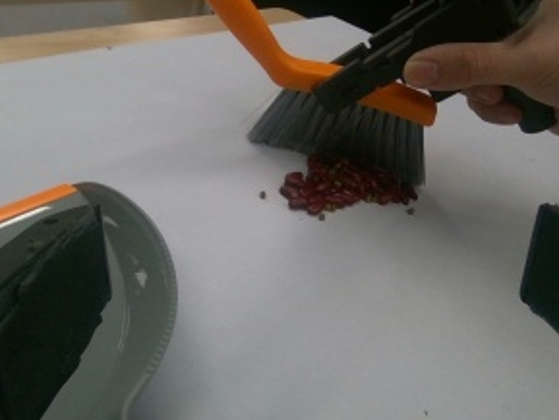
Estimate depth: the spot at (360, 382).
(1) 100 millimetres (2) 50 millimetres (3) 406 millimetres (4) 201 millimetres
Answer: (4)
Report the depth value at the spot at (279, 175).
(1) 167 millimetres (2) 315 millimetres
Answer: (2)
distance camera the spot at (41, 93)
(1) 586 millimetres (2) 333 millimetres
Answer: (2)
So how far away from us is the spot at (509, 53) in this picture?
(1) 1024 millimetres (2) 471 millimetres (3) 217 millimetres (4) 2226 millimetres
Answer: (3)
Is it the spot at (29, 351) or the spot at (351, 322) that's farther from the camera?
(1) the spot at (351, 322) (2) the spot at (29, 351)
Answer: (1)
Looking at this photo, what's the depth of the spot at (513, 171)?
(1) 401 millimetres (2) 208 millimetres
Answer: (1)
